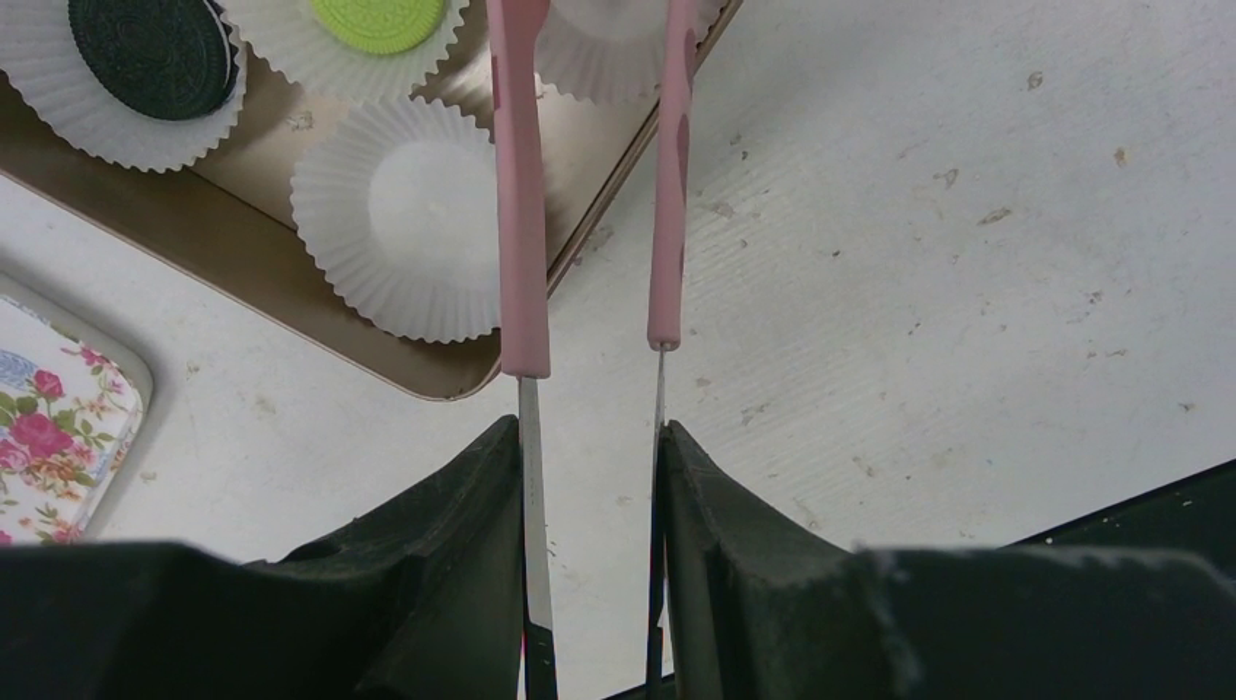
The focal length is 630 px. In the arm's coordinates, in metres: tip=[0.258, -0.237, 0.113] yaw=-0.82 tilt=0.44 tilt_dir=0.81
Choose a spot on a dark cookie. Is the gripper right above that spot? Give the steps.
Dark cookie: at (156, 50)
Spot straight below the gripper: (612, 287)
Error right in the image ~ -0.141 m
Error up in the image ~ 0.081 m
Image right, in the arm's axes = (cos(yaw), sin(yaw)) = (cos(-0.82), sin(-0.82)) = (0.682, -0.731)
Image up, in the arm's axes = (-sin(yaw), cos(yaw)) = (0.731, 0.682)
Move = error right * image right + error up * image up = -0.141 * (0.682, -0.731) + 0.081 * (0.731, 0.682) = (-0.037, 0.158) m
Target = tip + move = (0.258, -0.237) + (-0.037, 0.158) = (0.221, -0.079) m
Length of the move = sqrt((-0.037)**2 + 0.158**2) = 0.162 m
Lined up (within 0.02 m)? 0.162 >= 0.02, so no
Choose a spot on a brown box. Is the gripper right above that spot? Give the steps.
Brown box: at (203, 215)
Spot straight below the gripper: (612, 287)
Error right in the image ~ -0.136 m
Error up in the image ~ 0.032 m
Image right, in the arm's axes = (cos(yaw), sin(yaw)) = (cos(-0.82), sin(-0.82)) = (0.682, -0.731)
Image up, in the arm's axes = (-sin(yaw), cos(yaw)) = (0.731, 0.682)
Move = error right * image right + error up * image up = -0.136 * (0.682, -0.731) + 0.032 * (0.731, 0.682) = (-0.069, 0.121) m
Target = tip + move = (0.258, -0.237) + (-0.069, 0.121) = (0.189, -0.116) m
Length of the move = sqrt((-0.069)**2 + 0.121**2) = 0.139 m
Lined up (within 0.02 m)? 0.139 >= 0.02, so no
